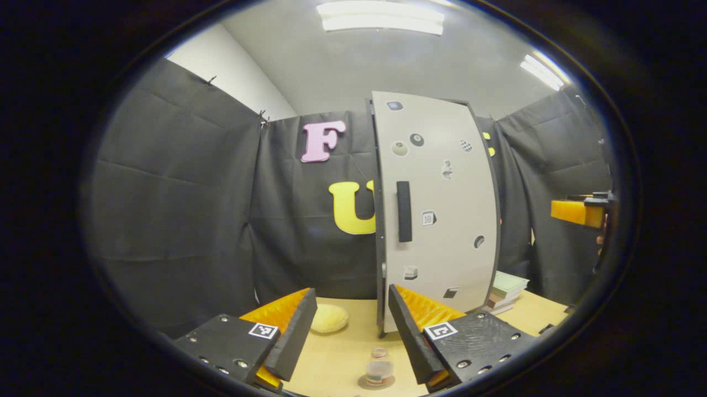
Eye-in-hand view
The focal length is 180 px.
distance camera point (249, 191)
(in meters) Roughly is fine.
1.01 meters
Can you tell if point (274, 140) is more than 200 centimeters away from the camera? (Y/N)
N
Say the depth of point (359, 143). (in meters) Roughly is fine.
1.06 meters
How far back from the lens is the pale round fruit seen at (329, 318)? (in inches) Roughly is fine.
21 inches
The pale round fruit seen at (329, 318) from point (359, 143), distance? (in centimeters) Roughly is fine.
108 centimeters
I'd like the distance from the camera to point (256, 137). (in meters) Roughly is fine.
1.10 meters
